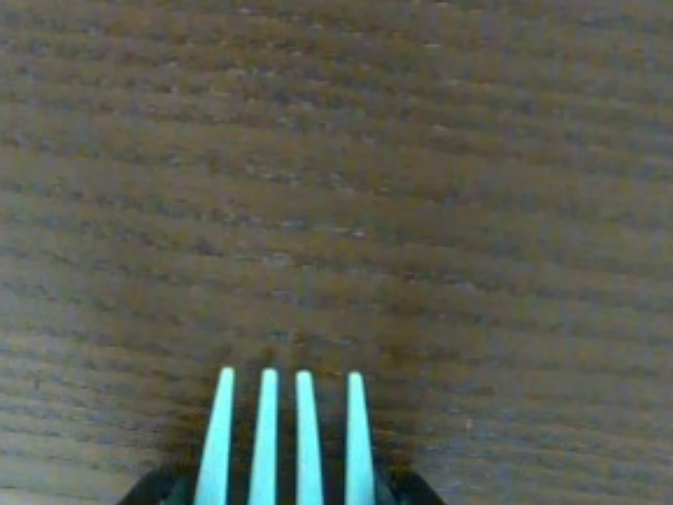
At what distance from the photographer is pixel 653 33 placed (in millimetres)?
85

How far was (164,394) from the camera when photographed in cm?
9.2

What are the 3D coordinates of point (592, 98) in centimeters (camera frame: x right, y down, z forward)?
(2.8, -1.7, 8.6)

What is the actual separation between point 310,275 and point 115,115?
2.9cm

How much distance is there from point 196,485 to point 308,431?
0.016 meters

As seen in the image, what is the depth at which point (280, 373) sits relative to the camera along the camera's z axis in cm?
9.1

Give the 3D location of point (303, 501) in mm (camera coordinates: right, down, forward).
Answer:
(-4, 29, 89)

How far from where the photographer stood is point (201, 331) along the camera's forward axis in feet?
0.295

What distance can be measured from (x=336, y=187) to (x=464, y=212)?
15mm

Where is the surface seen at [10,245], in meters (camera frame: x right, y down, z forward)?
(-0.038, -0.001, 0.086)

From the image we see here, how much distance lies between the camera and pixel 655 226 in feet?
0.297

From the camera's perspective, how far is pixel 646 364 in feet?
0.311

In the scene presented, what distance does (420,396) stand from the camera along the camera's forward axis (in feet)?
0.307

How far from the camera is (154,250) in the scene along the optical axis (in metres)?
0.087

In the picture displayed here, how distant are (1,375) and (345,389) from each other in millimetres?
42

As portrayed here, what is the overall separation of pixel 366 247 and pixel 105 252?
0.030m

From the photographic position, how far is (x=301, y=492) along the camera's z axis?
0.089 m
